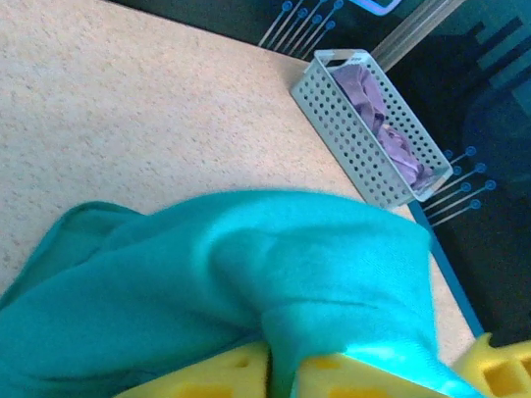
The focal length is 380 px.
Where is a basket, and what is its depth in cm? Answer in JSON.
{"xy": [326, 105], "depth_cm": 62.5}
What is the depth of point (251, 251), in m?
0.095
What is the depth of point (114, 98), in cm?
43.4
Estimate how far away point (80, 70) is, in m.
0.425
